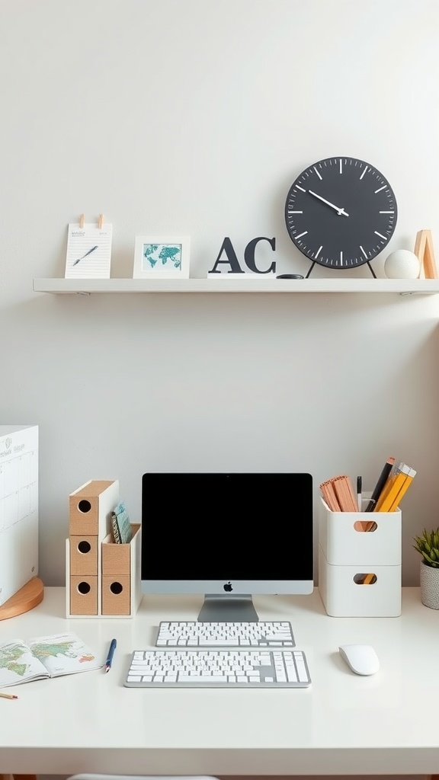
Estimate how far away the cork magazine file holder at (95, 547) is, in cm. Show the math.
Opposite edges: (102, 480), (102, 617)
Physical span ≈ 33.8 cm
Span in pixels = 617 - 480 = 137 px
Focal length ≈ 630 px
Depth = focal length * physical span / span in pixels = 630 * 33.8 / 137 = 155.4 cm
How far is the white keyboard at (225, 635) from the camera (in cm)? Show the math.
Opposite edges: (157, 635), (293, 634)
Physical span ≈ 30.2 cm
Span in pixels = sqrt((293 - 157)^2 + (635 - 634)^2) = 136 px
Depth = focal length * physical span / span in pixels = 630 * 30.2 / 136 = 139.9 cm
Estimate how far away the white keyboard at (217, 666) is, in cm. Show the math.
Opposite edges: (128, 668), (308, 668)
Physical span ≈ 35.6 cm
Span in pixels = 308 - 128 = 180 px
Depth = focal length * physical span / span in pixels = 630 * 35.6 / 180 = 124.6 cm
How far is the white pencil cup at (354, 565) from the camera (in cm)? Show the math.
Opposite edges: (359, 512), (359, 618)
Physical span ≈ 26.2 cm
Span in pixels = 618 - 512 = 106 px
Depth = focal length * physical span / span in pixels = 630 * 26.2 / 106 = 155.7 cm
